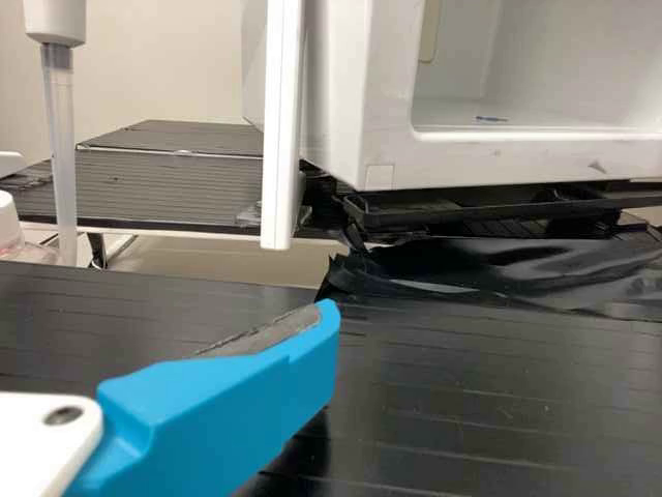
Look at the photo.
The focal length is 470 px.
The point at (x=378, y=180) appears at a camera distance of 0.241 metres.
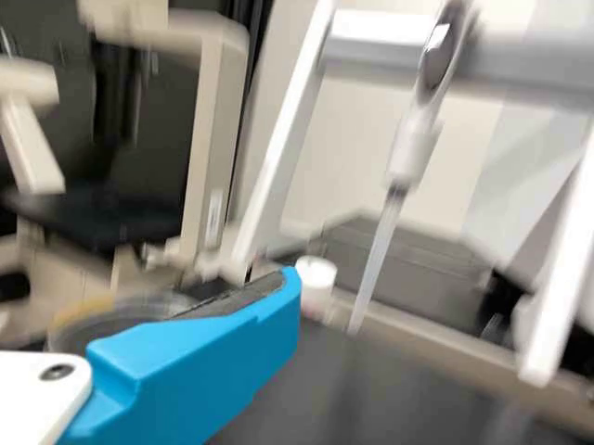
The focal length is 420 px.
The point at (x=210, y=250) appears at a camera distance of 0.430 metres.
